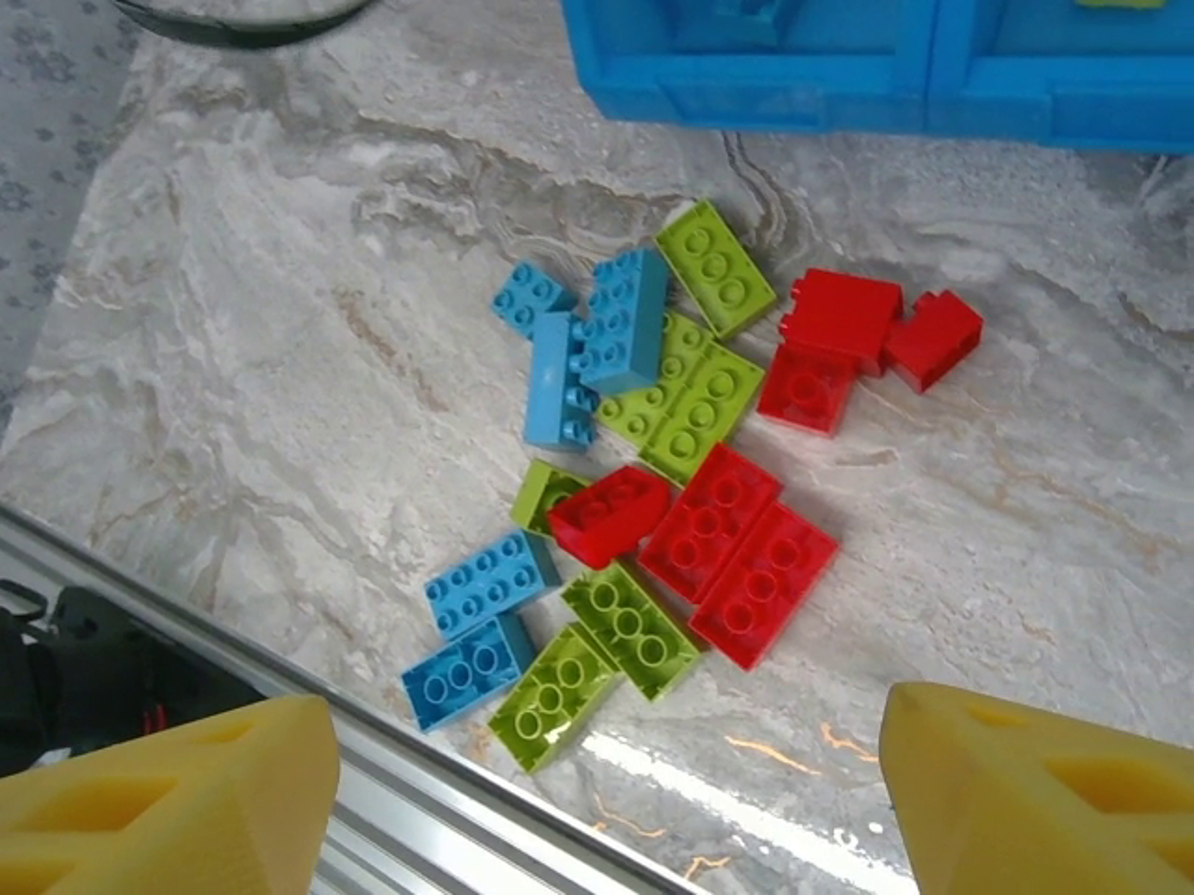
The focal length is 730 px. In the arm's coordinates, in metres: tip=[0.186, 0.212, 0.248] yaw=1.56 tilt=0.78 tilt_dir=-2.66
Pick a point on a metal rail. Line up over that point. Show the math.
Metal rail: at (372, 784)
Where the gripper would land: (847, 645)
Error right in the image: about -0.249 m
Error up in the image: about -0.073 m
Image right, in the arm's axes = (cos(yaw), sin(yaw)) = (cos(1.56), sin(1.56)) = (0.011, 1.000)
Image up, in the arm's axes = (-sin(yaw), cos(yaw)) = (-1.000, 0.011)
Move = error right * image right + error up * image up = -0.249 * (0.011, 1.000) + (-0.073) * (-1.000, 0.011) = (0.070, -0.250) m
Goal = tip + move = (0.186, 0.212) + (0.070, -0.250) = (0.256, -0.038) m
Length of the move = sqrt(0.070^2 + (-0.250)^2) = 0.260 m
Lined up before moving (within 0.02 m)? 0.260 >= 0.02, so no
